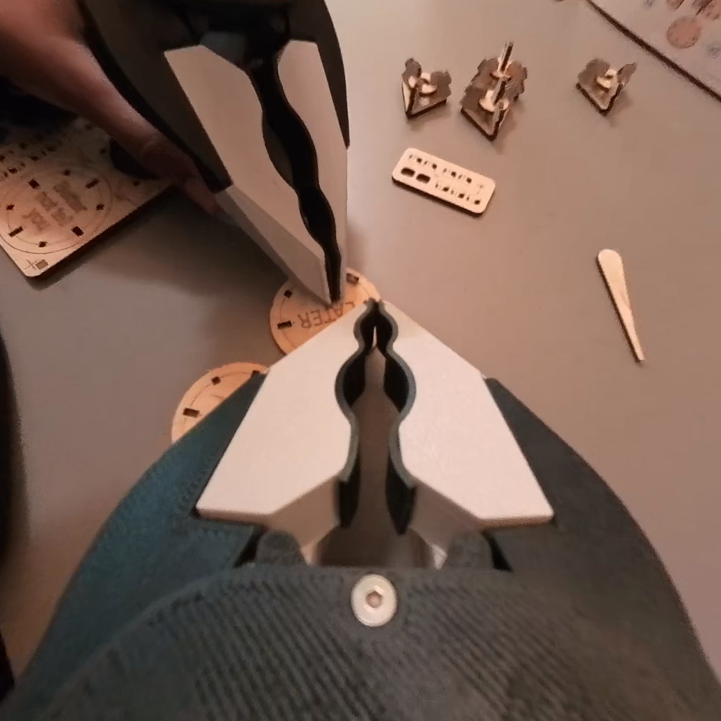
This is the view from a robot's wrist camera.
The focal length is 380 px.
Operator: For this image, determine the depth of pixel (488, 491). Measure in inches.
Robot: I'd say 2.7 inches.
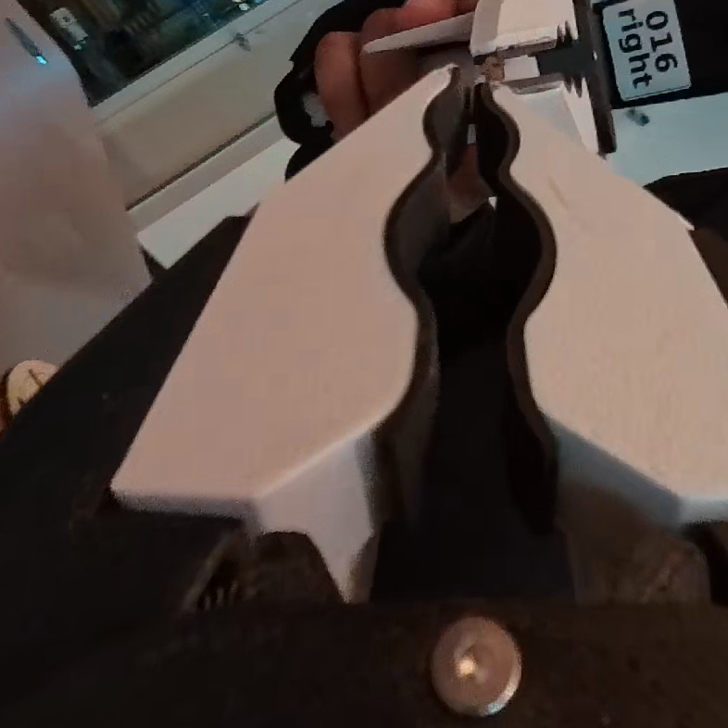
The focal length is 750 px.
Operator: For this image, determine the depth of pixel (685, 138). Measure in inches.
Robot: I'd say 116.5 inches.
